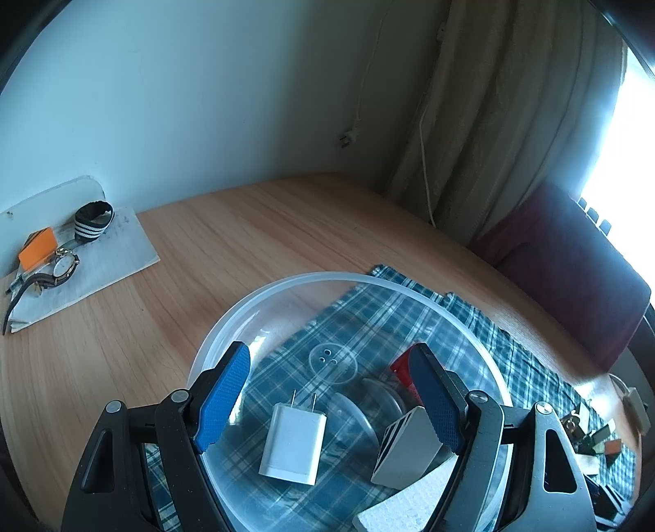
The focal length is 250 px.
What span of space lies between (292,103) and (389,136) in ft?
1.097

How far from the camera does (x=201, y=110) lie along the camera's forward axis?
25.7 centimetres

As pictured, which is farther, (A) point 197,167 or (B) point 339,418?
(A) point 197,167

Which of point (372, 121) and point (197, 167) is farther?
point (372, 121)

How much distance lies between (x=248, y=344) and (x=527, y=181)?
2.127ft

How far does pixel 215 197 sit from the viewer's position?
32.9 centimetres

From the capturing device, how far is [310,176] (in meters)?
0.494

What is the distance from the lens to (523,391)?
195mm

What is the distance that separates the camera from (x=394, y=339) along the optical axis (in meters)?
0.214

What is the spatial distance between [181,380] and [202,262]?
0.122 metres

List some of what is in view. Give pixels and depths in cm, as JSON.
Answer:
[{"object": "white charger", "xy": [293, 444], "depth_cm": 10.6}, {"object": "grey striped block", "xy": [409, 450], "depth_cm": 11.3}]

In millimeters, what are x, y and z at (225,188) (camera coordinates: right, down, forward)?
(-166, -144, 367)

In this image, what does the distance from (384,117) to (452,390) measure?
0.636 m

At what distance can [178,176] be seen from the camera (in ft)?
0.968

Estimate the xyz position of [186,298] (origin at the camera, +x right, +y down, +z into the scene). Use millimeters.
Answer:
(-116, 17, 183)

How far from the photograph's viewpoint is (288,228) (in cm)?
31.1

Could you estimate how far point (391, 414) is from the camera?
154 millimetres

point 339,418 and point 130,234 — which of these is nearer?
point 339,418
